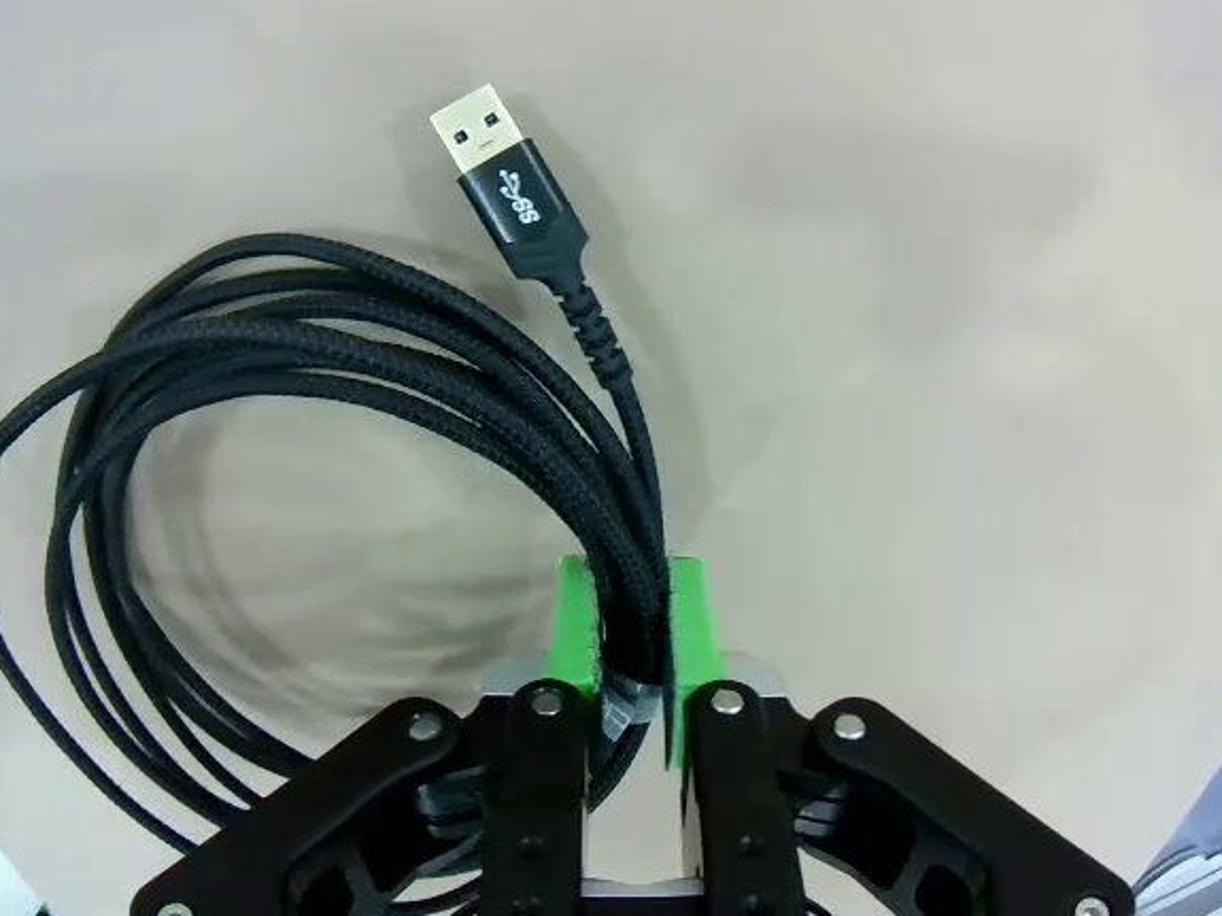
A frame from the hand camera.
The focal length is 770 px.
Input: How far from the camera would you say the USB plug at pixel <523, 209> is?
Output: 12.4 centimeters
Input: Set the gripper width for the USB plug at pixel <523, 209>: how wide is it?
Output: 1.4 centimeters
